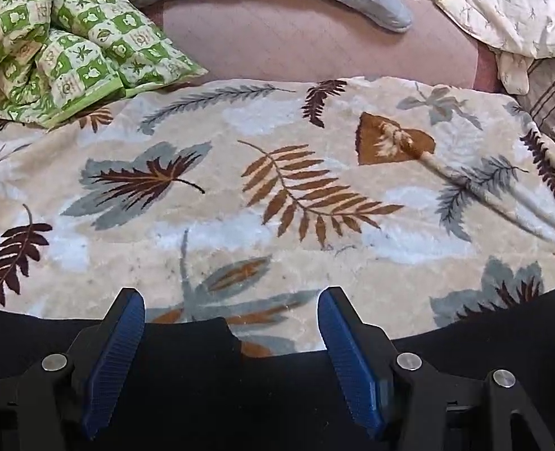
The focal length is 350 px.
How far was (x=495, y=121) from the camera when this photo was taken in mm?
496

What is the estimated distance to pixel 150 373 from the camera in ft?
0.622

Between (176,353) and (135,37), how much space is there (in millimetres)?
474

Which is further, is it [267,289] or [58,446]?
[267,289]

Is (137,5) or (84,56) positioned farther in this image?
(137,5)

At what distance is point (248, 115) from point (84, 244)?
0.920 ft

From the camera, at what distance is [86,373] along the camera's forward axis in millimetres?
74

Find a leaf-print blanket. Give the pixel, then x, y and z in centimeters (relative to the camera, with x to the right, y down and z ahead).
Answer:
[226, 203], at (-4.8, -2.1, 32.5)

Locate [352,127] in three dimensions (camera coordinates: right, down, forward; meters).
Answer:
(0.104, -0.129, 0.447)

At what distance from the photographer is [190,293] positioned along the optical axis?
0.822ft

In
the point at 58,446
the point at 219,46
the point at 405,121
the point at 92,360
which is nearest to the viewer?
the point at 58,446

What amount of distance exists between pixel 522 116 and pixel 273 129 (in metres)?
0.494

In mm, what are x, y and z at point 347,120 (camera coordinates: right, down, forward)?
(100, -144, 460)

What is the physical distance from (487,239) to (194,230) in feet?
0.959

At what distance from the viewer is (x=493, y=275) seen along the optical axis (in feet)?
0.922

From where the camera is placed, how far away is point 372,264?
0.942 feet

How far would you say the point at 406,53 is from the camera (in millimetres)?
568

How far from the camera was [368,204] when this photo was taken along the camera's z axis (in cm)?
34.0

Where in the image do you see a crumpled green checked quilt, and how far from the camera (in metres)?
(18,17), 0.318 metres
